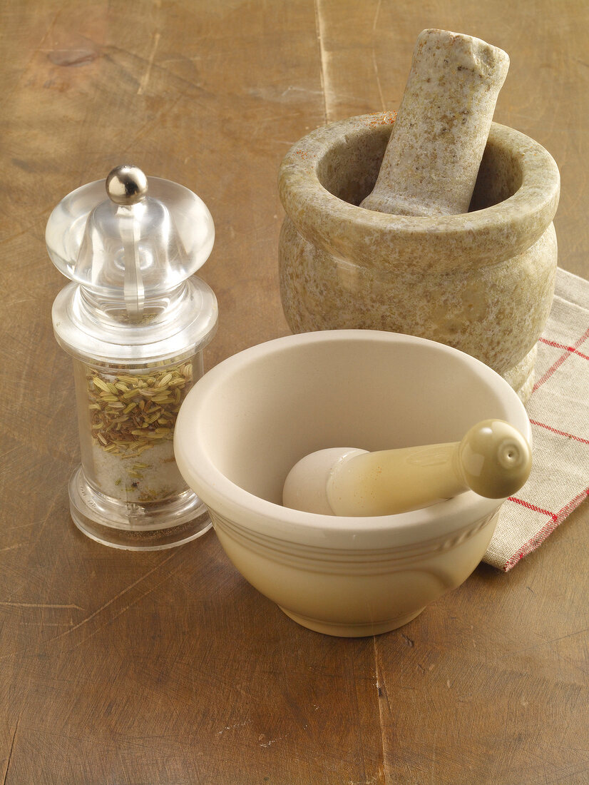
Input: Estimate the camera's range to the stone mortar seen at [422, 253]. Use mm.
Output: 490 mm
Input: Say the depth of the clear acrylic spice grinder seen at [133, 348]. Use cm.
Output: 48.7 cm
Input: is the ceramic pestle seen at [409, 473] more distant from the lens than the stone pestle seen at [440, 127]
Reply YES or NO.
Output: NO
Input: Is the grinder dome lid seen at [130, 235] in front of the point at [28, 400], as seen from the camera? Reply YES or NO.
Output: YES
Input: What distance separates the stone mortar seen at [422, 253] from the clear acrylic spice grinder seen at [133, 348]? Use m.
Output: 0.110 m
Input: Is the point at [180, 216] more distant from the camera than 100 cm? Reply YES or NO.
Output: NO
